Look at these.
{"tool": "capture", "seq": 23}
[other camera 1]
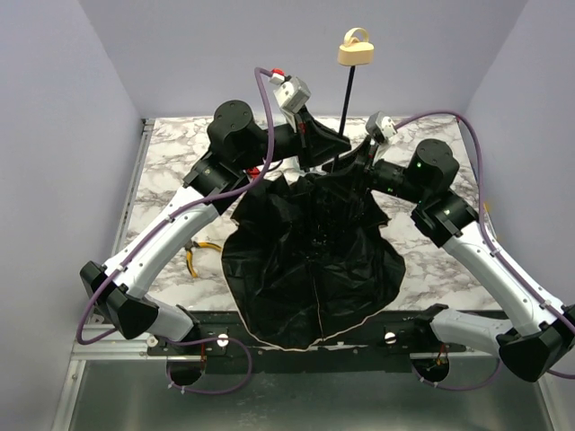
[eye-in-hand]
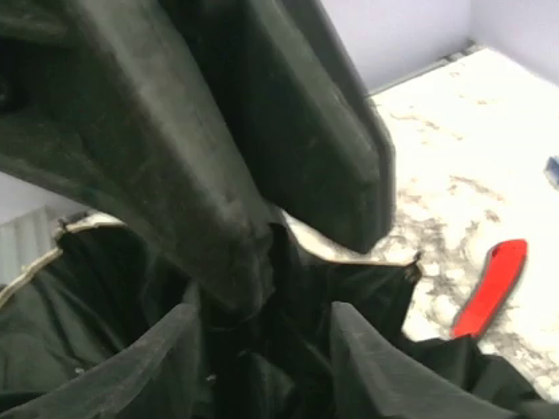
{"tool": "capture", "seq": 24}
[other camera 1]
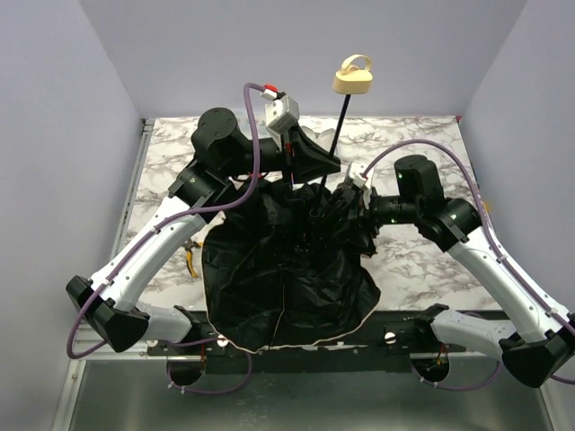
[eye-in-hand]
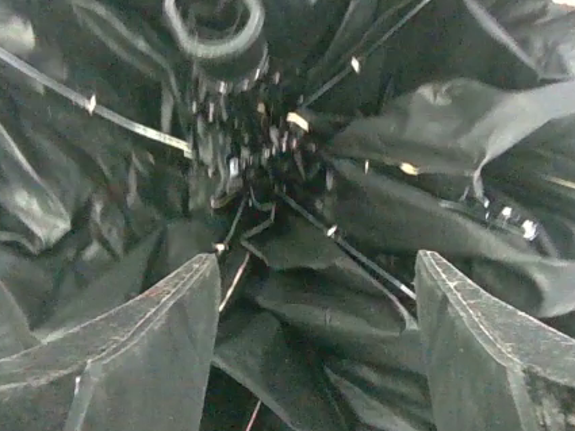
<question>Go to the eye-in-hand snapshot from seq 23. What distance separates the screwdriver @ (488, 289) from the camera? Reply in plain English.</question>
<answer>Maybe 53.4 centimeters.</answer>
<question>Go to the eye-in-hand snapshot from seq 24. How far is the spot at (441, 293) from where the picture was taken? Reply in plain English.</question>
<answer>Depth: 11.1 centimeters.</answer>
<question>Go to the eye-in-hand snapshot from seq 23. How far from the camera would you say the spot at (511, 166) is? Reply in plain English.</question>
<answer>Roughly 67.1 centimeters.</answer>
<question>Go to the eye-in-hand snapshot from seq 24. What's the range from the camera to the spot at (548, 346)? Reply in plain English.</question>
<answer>Maybe 7.9 centimeters.</answer>
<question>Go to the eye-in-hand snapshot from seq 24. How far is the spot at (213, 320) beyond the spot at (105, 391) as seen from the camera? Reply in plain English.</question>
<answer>Roughly 6.3 centimeters farther from the camera.</answer>
